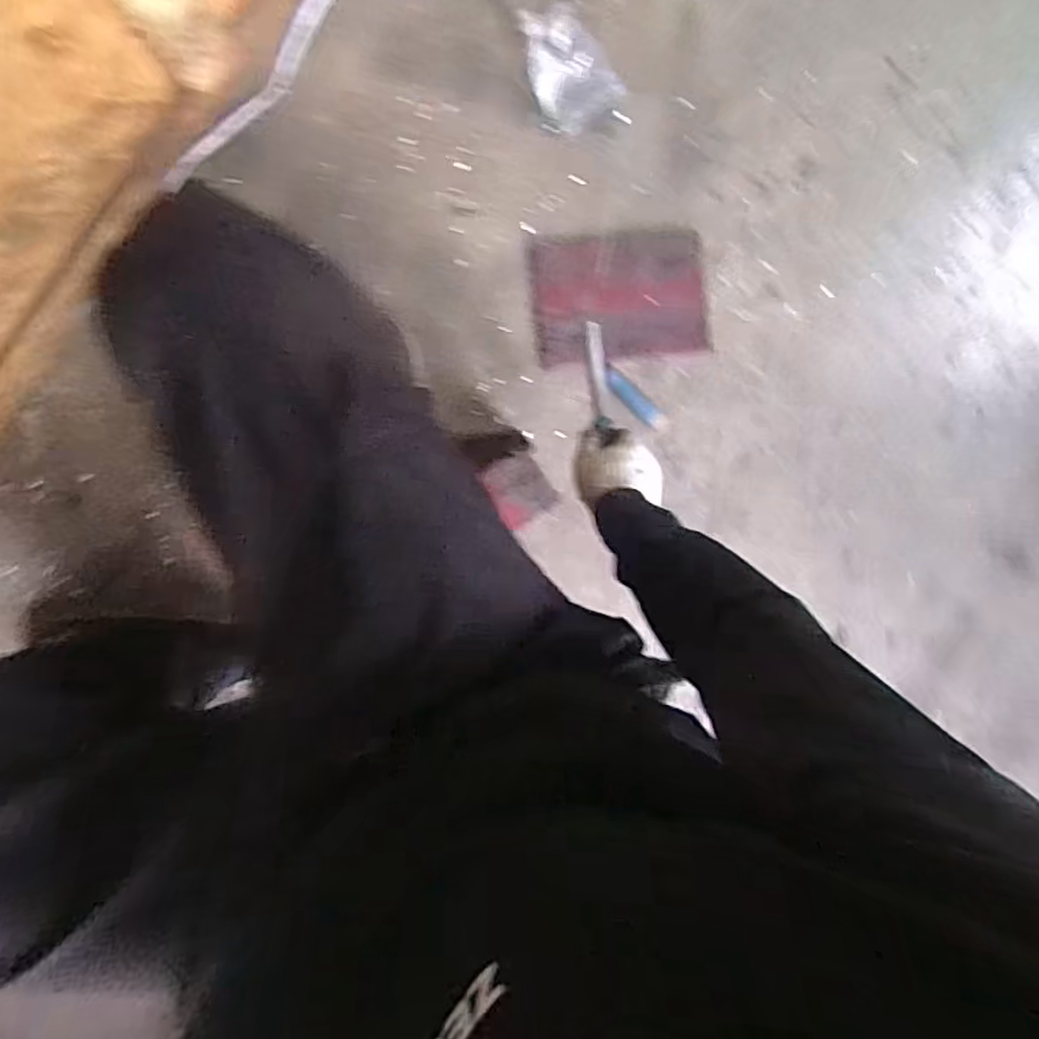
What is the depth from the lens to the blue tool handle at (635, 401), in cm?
85.8
